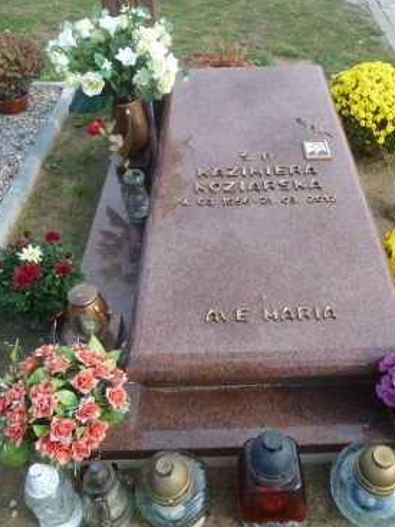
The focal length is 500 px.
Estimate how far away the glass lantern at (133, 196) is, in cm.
177.0
